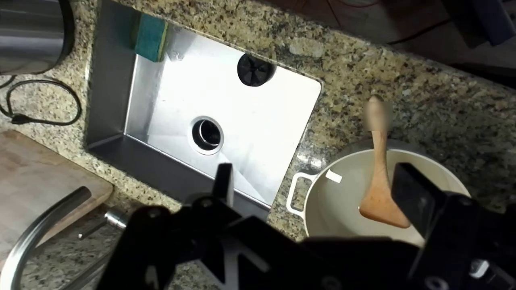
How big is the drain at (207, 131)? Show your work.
True size ≈ 10.7 cm
Endpoints: (207, 117), (207, 154)
Size in the image = 154 − 117 = 37 px
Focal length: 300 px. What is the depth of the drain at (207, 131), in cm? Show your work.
Distance = focal length × true size / size in the image = 300 × 10.7 / 37 = 86.8 cm
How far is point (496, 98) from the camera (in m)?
0.451
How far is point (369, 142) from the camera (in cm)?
48.9
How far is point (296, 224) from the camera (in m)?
0.625
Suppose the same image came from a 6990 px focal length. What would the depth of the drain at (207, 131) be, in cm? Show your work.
Distance = focal length × true size / size in the image = 6990 × 10.7 / 37 = 2021.4 cm
